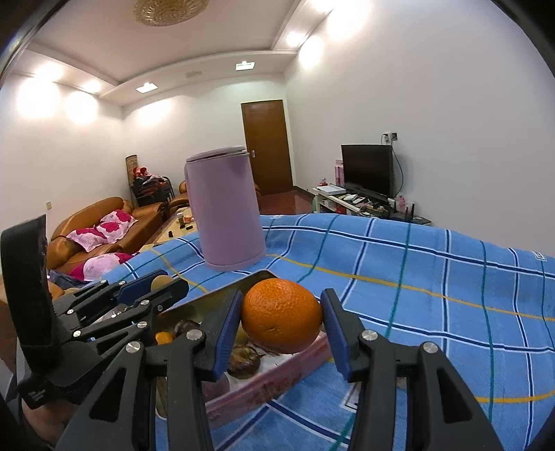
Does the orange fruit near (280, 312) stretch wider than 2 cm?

Yes.

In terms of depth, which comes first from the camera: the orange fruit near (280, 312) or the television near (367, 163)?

orange fruit

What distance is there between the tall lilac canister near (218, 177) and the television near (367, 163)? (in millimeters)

1769

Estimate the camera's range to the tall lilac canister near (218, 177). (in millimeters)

342

